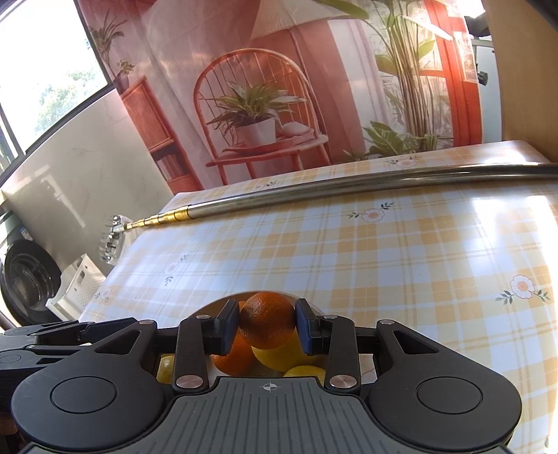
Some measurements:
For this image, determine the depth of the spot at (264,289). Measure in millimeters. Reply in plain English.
308 mm.

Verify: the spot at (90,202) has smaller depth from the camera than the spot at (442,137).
no

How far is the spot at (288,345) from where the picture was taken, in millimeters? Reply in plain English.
Estimated at 183 mm.

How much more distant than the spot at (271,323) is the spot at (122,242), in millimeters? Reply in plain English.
Roughly 531 mm.

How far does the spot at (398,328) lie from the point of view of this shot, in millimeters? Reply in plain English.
83 mm or so.

